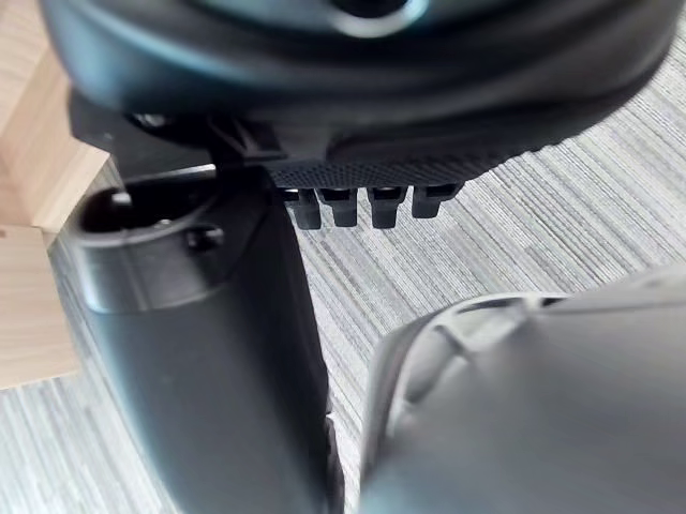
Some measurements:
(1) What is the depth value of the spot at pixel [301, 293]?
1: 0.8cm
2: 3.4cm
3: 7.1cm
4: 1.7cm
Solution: 3
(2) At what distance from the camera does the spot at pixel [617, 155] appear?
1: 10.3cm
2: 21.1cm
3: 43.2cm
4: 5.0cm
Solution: 3
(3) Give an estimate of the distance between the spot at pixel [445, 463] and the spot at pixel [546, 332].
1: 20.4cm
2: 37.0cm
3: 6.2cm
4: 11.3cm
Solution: 4
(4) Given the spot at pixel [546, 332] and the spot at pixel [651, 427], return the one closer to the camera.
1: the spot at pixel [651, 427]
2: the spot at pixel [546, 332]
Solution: 1
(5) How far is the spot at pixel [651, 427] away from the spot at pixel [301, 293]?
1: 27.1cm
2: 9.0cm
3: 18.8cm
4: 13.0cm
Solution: 4
